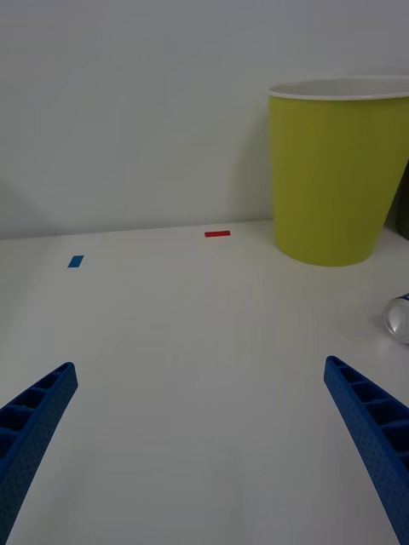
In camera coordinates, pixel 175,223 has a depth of 648 mm.
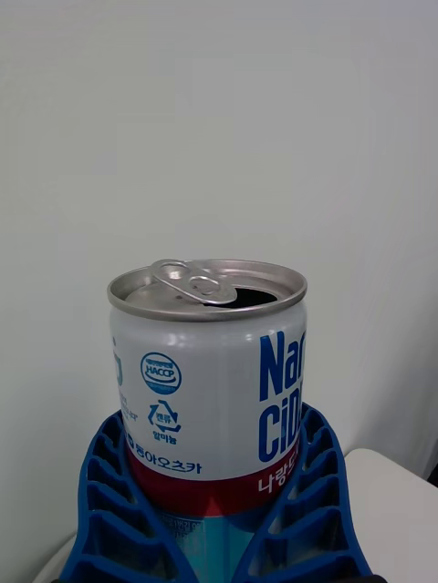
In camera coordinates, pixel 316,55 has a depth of 281 mm.
